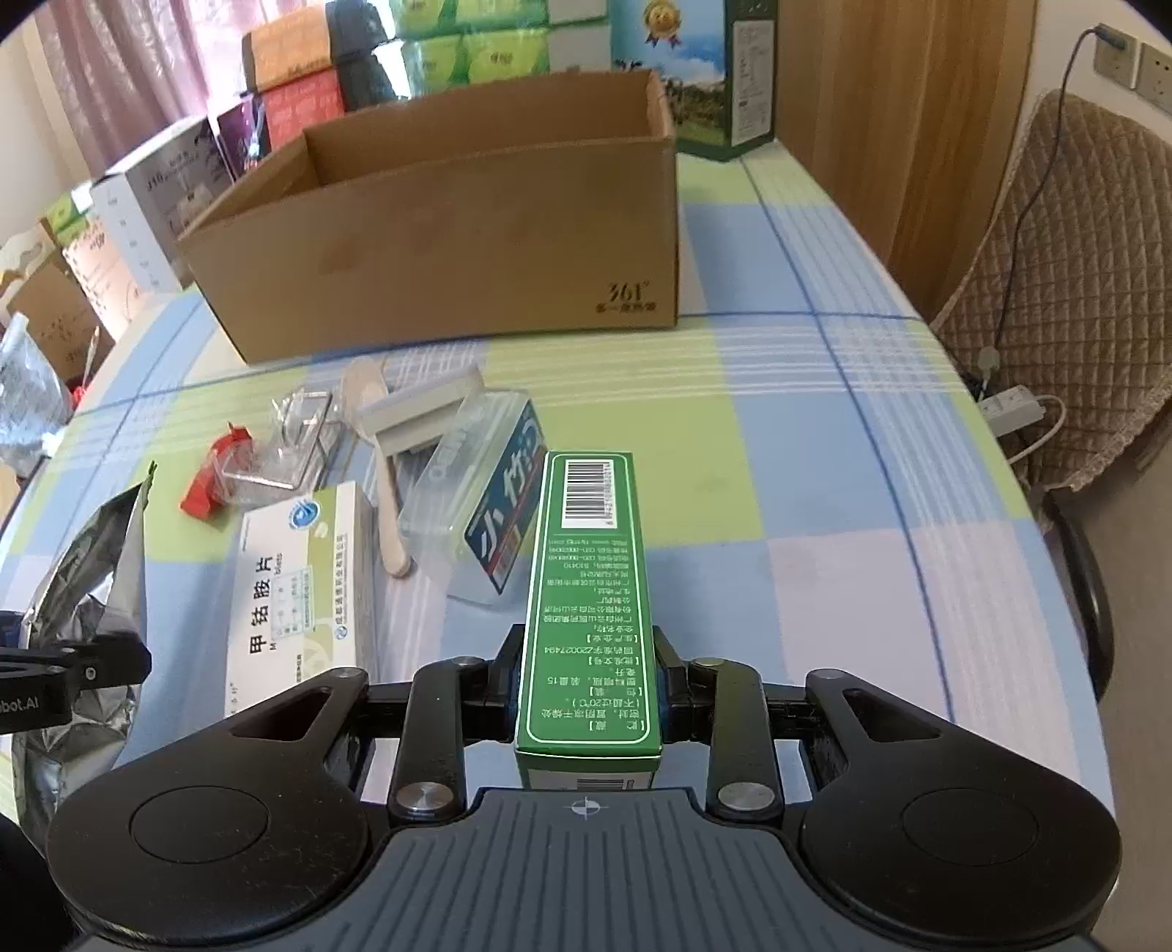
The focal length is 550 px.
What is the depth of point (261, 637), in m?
0.211
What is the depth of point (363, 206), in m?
0.260
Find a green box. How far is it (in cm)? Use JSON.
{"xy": [587, 712], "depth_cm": 9.1}
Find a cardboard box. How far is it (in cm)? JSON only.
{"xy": [514, 206], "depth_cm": 26.6}
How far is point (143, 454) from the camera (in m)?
0.335
